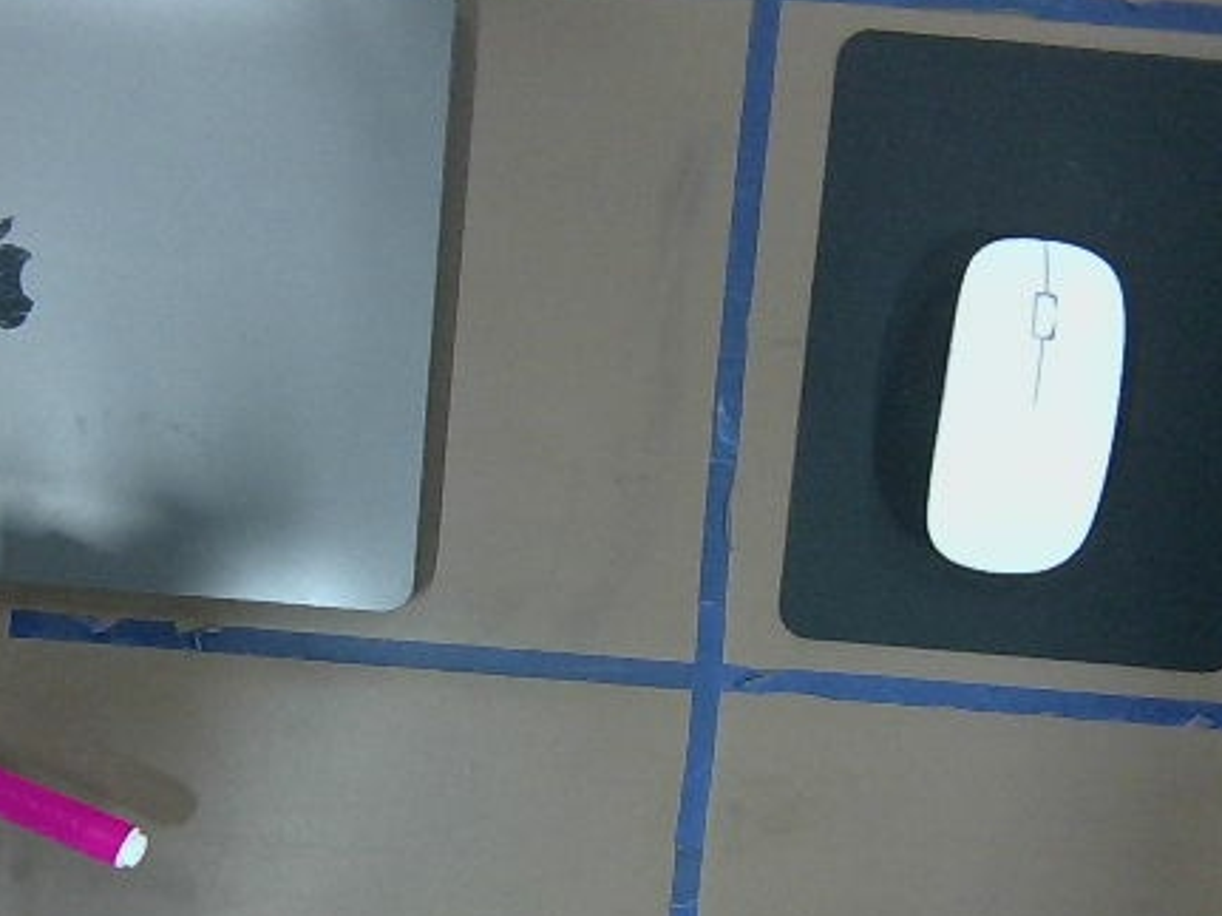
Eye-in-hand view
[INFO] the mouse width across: 5.8 centimetres
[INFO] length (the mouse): 11.2 centimetres
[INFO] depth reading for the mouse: 43.7 centimetres
